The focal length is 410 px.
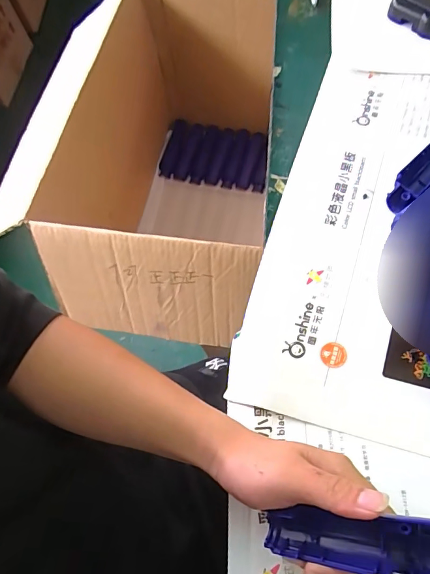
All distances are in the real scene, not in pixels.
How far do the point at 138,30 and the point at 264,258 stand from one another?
779 mm

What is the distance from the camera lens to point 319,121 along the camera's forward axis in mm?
458

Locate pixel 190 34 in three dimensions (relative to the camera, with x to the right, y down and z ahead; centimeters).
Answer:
(-3.7, -49.4, 93.5)

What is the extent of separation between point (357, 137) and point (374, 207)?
0.292 feet

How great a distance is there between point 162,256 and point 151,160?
0.637m

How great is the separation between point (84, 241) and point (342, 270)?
1.243ft

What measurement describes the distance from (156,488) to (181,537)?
5.1cm

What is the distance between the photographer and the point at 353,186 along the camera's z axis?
16.20 inches

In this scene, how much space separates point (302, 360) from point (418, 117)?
0.306 meters

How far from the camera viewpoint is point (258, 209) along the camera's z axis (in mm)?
1005

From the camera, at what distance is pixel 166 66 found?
3.302 feet

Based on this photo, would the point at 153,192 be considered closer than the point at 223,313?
No

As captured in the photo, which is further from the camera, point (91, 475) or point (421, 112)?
point (421, 112)

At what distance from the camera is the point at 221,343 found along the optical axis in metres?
0.642

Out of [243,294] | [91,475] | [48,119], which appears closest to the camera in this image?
[91,475]

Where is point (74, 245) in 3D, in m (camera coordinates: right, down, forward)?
(-0.187, -0.049, 0.616)

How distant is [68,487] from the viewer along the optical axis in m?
0.315

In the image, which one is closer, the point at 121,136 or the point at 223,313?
the point at 223,313

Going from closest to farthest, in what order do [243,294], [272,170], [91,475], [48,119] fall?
1. [91,475]
2. [272,170]
3. [243,294]
4. [48,119]

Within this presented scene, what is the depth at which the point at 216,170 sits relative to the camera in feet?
3.318

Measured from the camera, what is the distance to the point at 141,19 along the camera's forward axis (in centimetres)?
94.7

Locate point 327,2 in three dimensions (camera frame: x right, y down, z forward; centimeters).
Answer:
(14.2, -33.6, 54.2)

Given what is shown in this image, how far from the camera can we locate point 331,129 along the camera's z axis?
1.454 ft
